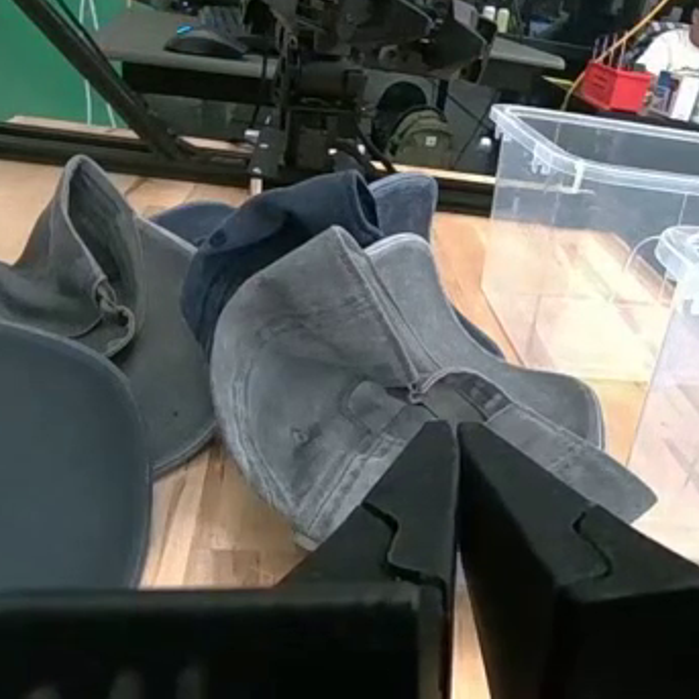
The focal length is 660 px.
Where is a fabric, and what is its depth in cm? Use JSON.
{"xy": [288, 221], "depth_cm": 32.8}
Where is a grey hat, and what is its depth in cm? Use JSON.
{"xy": [351, 361], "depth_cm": 31.8}
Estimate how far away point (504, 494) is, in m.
0.08
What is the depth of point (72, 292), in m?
0.39
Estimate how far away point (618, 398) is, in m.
0.45
